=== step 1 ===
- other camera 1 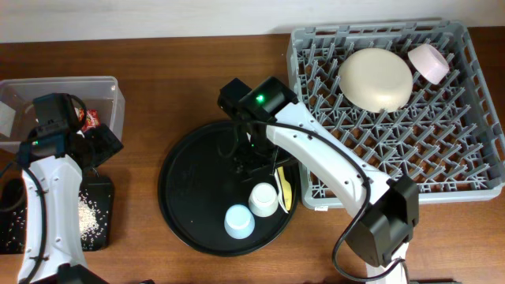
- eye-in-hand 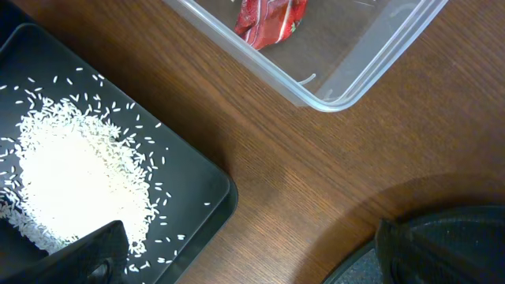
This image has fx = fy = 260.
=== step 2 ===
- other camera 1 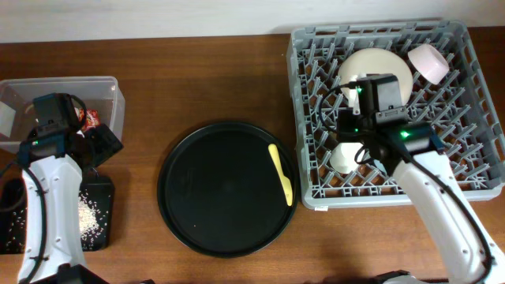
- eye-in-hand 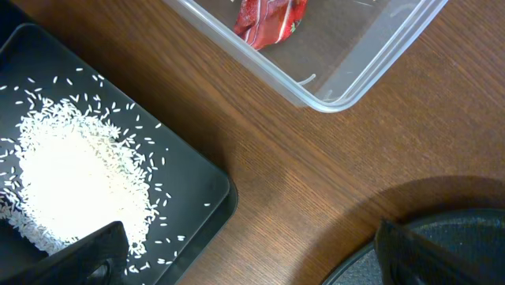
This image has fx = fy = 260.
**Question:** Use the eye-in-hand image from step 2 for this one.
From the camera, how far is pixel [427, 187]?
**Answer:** approx. 10.0 inches

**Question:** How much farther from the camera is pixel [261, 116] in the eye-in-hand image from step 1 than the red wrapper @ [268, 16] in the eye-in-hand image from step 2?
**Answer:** 1.3 inches

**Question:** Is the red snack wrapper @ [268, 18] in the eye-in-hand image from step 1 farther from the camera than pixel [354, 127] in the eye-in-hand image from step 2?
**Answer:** no

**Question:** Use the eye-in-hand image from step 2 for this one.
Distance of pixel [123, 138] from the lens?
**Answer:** approx. 9.4 inches

